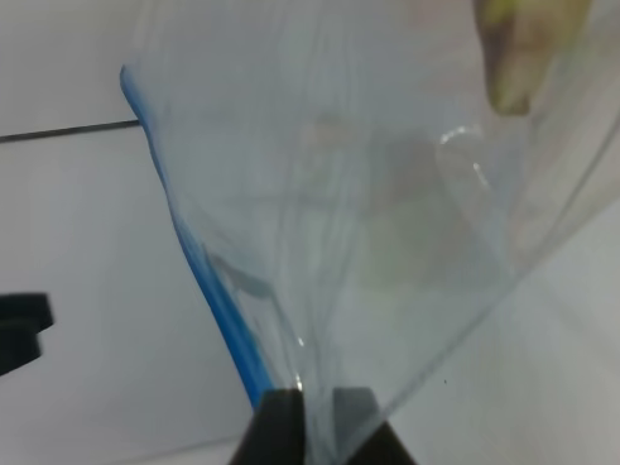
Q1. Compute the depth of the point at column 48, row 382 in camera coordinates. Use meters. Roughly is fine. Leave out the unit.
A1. 0.76

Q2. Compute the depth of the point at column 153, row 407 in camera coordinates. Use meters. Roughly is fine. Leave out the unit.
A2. 0.81

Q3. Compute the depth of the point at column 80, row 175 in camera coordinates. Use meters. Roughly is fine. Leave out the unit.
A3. 0.71

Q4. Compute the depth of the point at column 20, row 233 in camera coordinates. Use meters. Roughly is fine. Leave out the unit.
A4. 0.71

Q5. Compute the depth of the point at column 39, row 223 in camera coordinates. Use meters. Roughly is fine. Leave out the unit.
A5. 0.72

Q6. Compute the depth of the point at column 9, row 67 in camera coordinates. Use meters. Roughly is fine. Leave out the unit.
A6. 0.66

